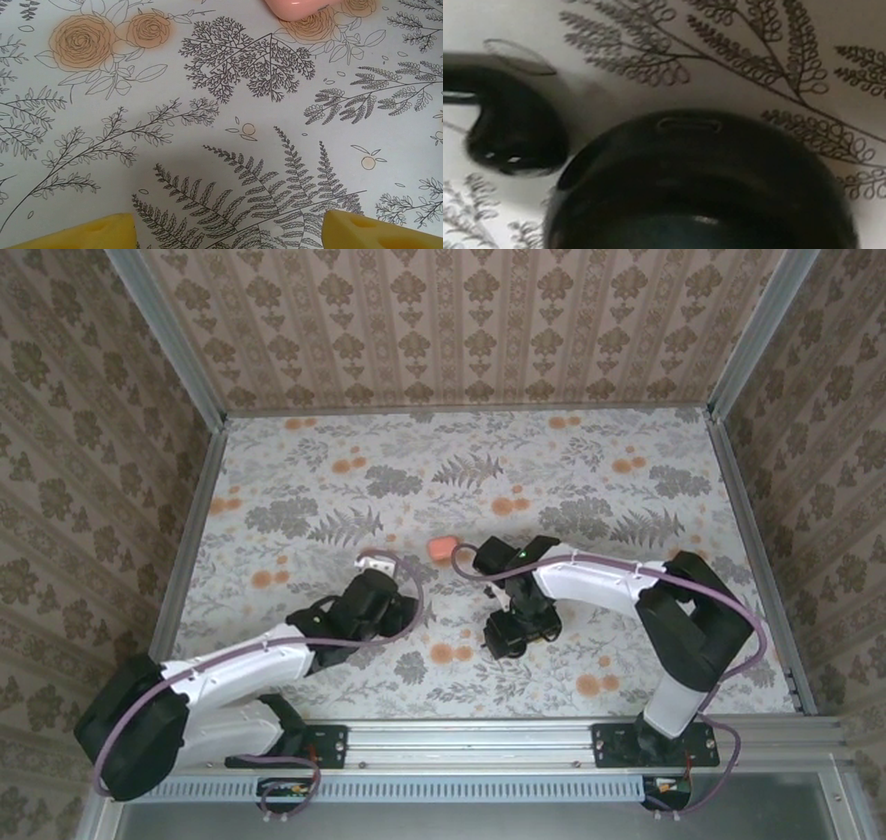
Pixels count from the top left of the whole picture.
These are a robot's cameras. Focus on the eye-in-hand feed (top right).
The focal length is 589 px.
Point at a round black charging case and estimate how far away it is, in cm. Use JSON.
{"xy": [703, 240], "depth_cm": 8.0}
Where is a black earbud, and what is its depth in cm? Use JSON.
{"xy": [520, 122], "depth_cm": 8.9}
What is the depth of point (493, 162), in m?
0.090
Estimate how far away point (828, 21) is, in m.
0.081
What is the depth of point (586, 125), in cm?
9.5
